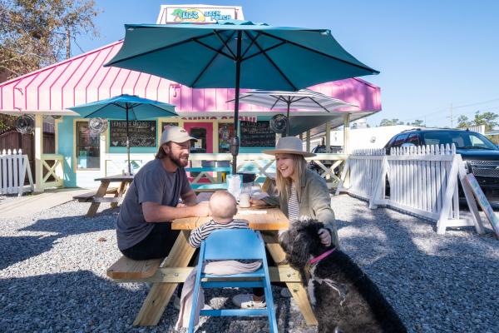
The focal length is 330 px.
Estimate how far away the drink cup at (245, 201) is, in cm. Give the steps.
Edges: (244, 192), (244, 208)
Real size ≈ 14.7 cm
Size in the image = 208 − 192 = 16 px
Distance from the camera = focal length × real size ÷ size in the image = 330 × 14.7 ÷ 16 = 303.2 cm
